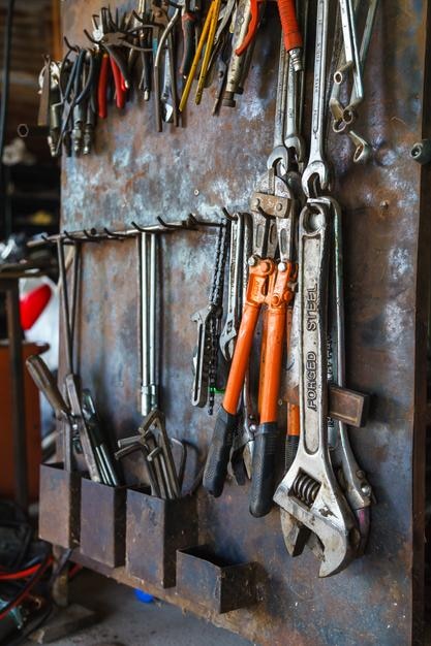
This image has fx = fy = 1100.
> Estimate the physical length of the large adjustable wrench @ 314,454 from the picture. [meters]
around 0.45 metres
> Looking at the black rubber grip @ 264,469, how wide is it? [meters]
around 0.03 metres
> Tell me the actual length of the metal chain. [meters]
around 0.27 metres
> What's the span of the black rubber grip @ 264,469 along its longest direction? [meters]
around 0.12 metres
